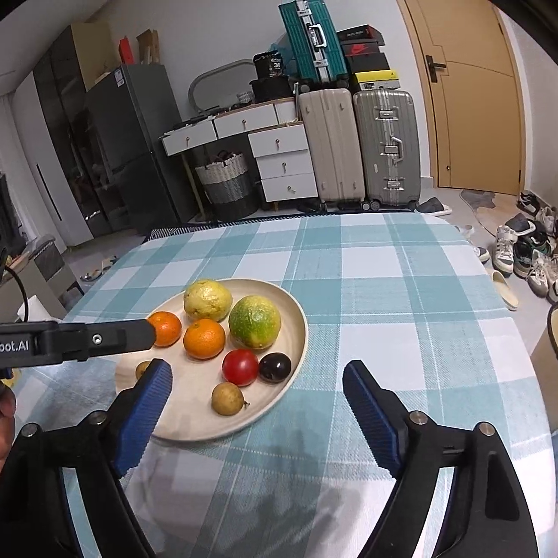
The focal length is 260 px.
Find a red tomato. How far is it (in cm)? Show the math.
Pixel: (239, 367)
Opposite edges: (240, 349), (240, 386)
Span in pixels = 386 − 349 = 37 px
True span ≈ 3.1 cm
Depth = focal length × true span / span in pixels = 260 × 3.1 / 37 = 21.8 cm
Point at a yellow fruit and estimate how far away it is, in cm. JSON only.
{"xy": [205, 299], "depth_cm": 26.7}
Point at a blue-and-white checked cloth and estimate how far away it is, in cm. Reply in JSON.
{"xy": [394, 291], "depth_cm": 26.5}
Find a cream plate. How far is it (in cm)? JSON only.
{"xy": [189, 417], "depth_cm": 20.5}
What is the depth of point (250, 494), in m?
0.146
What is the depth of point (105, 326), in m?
0.126
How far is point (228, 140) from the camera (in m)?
1.789
